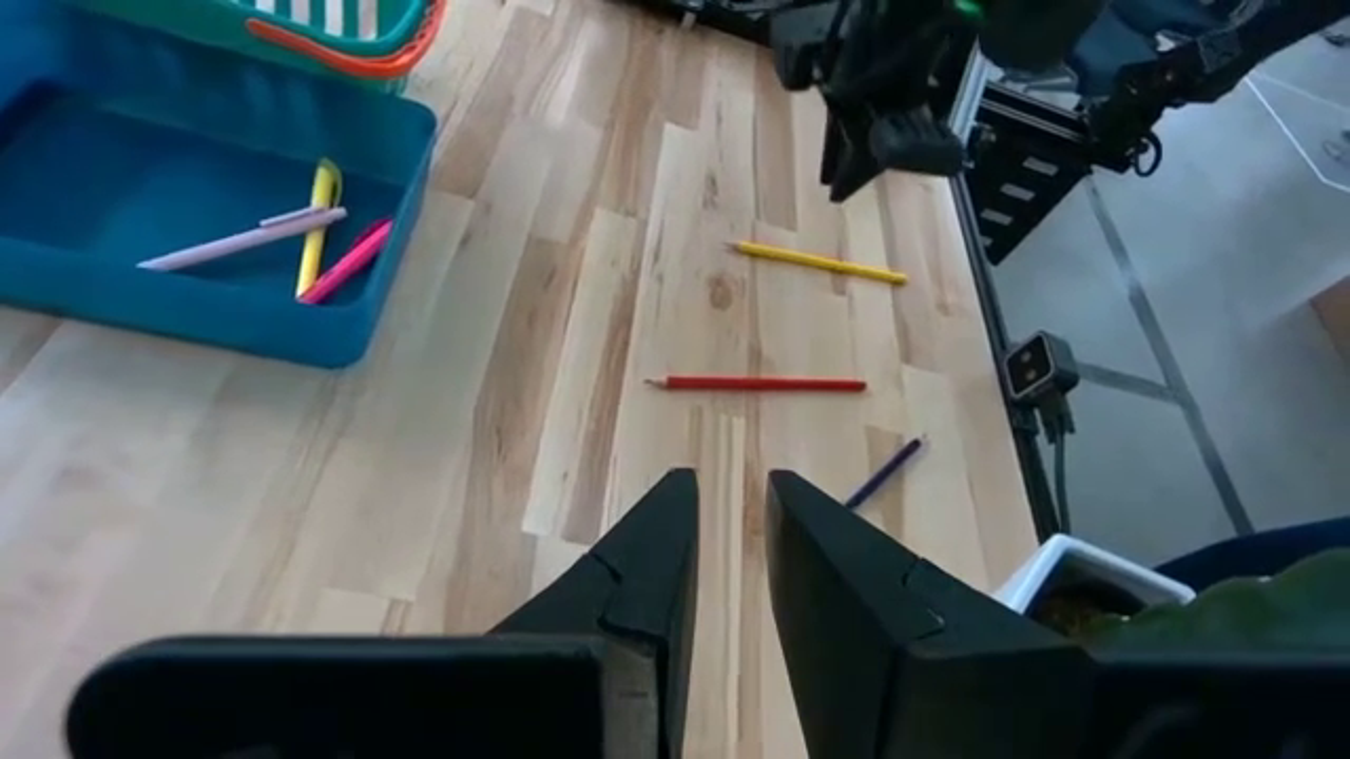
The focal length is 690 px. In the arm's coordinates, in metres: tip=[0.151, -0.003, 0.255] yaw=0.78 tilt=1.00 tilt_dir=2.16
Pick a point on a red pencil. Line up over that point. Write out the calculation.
Red pencil: at (678, 382)
Where the gripper would land: (536, 751)
Offset right in the picture: about 0.069 m
Offset up in the picture: about 0.229 m
Picture right, in the arm's axes = (cos(yaw), sin(yaw)) = (cos(0.78), sin(0.78)) = (0.711, 0.703)
Picture up, in the arm's axes = (-sin(yaw), cos(yaw)) = (-0.703, 0.711)
Move = offset right * picture right + offset up * picture up = 0.069 * (0.711, 0.703) + 0.229 * (-0.703, 0.711) = (-0.112, 0.211) m
Goal = tip + move = (0.151, -0.003) + (-0.112, 0.211) = (0.039, 0.208) m
Length of the move = sqrt((-0.112)^2 + 0.211^2) = 0.239 m
Already lined up (within 0.02 m)? 0.239 >= 0.02, so no
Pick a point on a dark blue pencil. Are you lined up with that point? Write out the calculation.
Dark blue pencil: at (912, 445)
Where the gripper would land: (536, 751)
Offset right in the picture: about 0.251 m
Offset up in the picture: about 0.211 m
Picture right, in the arm's axes = (cos(yaw), sin(yaw)) = (cos(0.78), sin(0.78)) = (0.711, 0.703)
Picture up, in the arm's axes = (-sin(yaw), cos(yaw)) = (-0.703, 0.711)
Move = offset right * picture right + offset up * picture up = 0.251 * (0.711, 0.703) + 0.211 * (-0.703, 0.711) = (0.030, 0.326) m
Goal = tip + move = (0.151, -0.003) + (0.030, 0.326) = (0.181, 0.323) m
Length of the move = sqrt(0.030^2 + 0.326^2) = 0.327 m
Lined up (within 0.02 m)? 0.327 >= 0.02, so no
